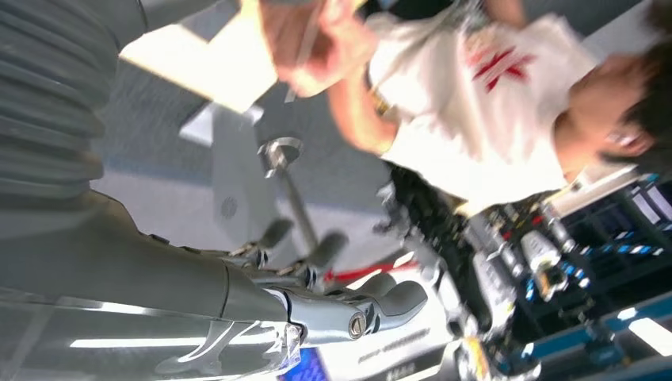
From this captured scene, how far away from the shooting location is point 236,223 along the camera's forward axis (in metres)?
1.413

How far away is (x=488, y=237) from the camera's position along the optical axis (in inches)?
165.37

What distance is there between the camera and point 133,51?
0.429m

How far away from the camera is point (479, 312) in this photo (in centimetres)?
166.6

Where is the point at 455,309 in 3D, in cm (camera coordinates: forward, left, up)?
(162.6, -57.6, -54.9)

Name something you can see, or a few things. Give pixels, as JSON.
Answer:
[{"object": "thin card", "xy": [304, 52]}]

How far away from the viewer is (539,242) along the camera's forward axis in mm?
3679

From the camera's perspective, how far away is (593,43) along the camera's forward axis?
246.6cm

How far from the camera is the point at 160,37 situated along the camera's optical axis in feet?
1.413

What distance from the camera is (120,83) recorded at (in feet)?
4.358
